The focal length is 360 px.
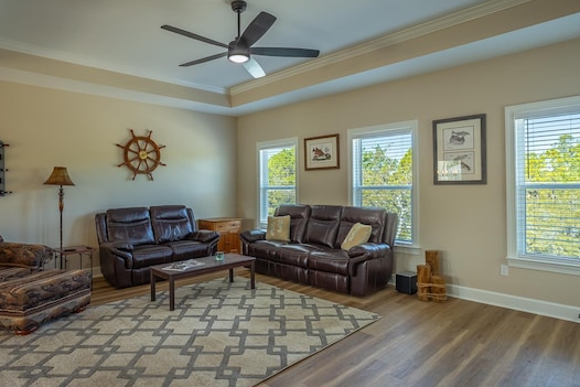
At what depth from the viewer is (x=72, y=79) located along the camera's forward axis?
4483 millimetres

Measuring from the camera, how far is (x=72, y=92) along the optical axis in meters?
4.98

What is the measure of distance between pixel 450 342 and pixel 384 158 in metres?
2.71

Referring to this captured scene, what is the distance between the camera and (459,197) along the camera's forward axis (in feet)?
14.7

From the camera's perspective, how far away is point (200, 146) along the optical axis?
6594 millimetres

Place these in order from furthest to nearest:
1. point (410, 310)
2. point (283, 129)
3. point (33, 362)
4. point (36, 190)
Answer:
point (283, 129)
point (36, 190)
point (410, 310)
point (33, 362)

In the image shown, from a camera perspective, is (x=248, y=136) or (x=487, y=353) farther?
(x=248, y=136)

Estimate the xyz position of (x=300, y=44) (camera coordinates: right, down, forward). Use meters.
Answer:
(0.12, -1.82, 4.38)

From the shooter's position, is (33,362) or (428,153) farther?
(428,153)

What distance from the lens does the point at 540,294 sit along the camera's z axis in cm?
389

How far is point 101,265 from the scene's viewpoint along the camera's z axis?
485 centimetres

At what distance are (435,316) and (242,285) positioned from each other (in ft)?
7.58

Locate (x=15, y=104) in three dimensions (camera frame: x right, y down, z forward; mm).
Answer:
(-3604, -1175, 4486)

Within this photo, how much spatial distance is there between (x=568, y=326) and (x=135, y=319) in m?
4.09

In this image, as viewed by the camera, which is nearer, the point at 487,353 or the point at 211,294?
the point at 487,353

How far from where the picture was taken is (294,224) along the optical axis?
18.6 feet

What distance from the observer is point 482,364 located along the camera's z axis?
2795 mm

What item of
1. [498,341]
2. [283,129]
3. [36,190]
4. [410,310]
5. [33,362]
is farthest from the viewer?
[283,129]

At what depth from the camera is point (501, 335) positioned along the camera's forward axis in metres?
3.32

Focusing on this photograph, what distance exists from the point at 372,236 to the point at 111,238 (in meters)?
3.62

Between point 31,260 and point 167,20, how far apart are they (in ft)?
9.74

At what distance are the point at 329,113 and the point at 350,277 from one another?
2685mm

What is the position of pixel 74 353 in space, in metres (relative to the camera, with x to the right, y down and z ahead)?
(-1.68, 1.24, 2.72)
